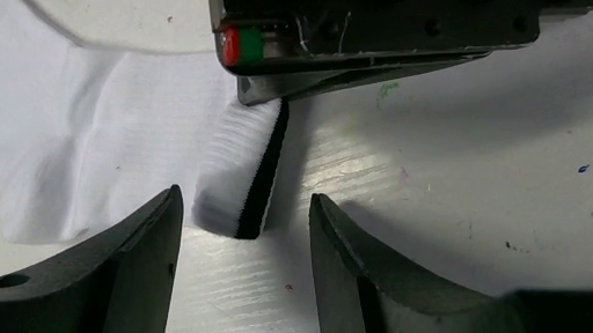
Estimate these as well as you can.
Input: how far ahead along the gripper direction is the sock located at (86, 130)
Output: Around 6.2 centimeters to go.
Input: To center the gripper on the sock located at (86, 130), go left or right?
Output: That's left.
